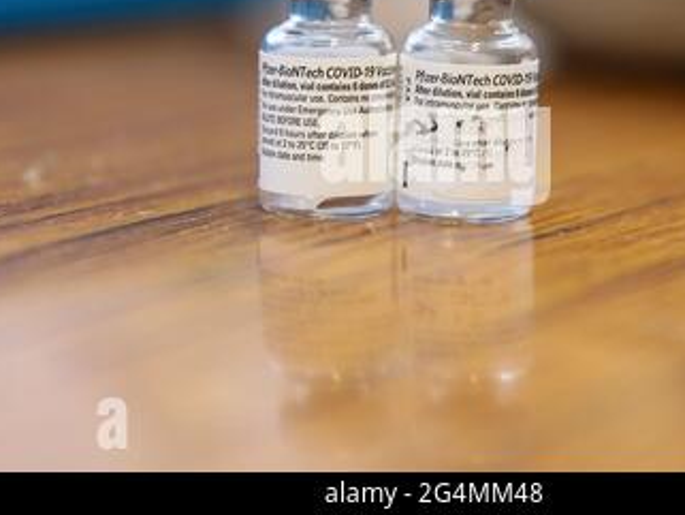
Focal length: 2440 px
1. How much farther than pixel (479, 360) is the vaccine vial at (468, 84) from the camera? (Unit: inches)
1.5
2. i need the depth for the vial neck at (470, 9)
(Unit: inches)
11.8
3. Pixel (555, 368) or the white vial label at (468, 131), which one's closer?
pixel (555, 368)
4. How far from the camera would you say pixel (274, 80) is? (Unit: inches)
11.7
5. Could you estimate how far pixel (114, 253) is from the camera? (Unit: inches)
11.4
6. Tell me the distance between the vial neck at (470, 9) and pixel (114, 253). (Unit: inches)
2.1
